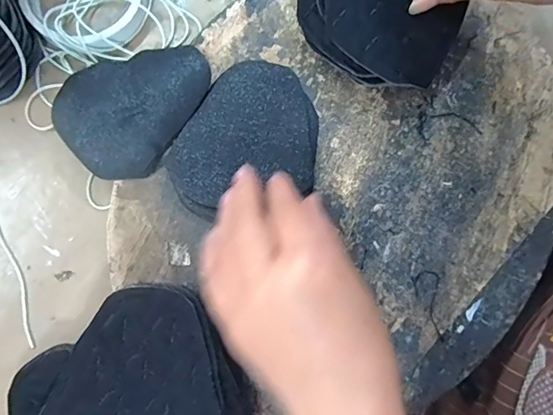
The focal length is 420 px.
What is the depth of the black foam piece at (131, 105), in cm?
29.9
